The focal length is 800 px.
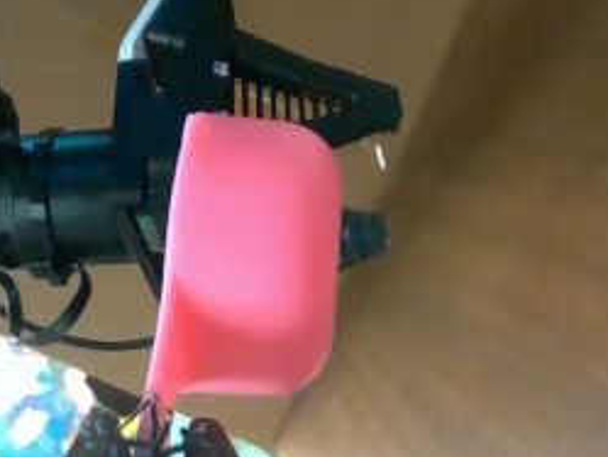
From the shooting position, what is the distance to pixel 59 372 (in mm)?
2377

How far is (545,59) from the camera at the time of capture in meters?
0.743

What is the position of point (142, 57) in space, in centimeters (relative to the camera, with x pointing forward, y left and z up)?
(28.6, 6.0, 6.3)

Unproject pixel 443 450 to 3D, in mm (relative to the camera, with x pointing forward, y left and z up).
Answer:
(647, -102, -169)

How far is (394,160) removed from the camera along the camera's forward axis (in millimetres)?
1004

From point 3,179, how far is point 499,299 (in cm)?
45.5

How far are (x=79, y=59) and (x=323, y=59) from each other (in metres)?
0.299

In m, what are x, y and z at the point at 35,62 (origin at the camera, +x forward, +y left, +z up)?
(0.918, 0.326, 0.202)

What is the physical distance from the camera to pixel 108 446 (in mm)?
83

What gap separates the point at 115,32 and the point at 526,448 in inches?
25.44

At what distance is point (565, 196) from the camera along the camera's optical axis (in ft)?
2.048

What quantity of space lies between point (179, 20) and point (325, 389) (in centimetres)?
66.5

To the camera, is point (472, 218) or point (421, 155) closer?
point (472, 218)

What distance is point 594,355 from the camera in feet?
1.727

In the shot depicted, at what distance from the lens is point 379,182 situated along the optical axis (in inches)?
39.58

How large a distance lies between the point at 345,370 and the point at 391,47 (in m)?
0.393

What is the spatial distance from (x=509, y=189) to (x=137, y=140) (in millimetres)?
495

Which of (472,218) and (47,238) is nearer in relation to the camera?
(47,238)

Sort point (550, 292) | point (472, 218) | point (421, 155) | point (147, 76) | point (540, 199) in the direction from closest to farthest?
point (147, 76) < point (550, 292) < point (540, 199) < point (472, 218) < point (421, 155)

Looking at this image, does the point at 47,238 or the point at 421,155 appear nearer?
the point at 47,238

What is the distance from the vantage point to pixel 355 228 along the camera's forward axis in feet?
1.179

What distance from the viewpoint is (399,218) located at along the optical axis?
0.926 m

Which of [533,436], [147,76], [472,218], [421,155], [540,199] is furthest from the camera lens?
[421,155]
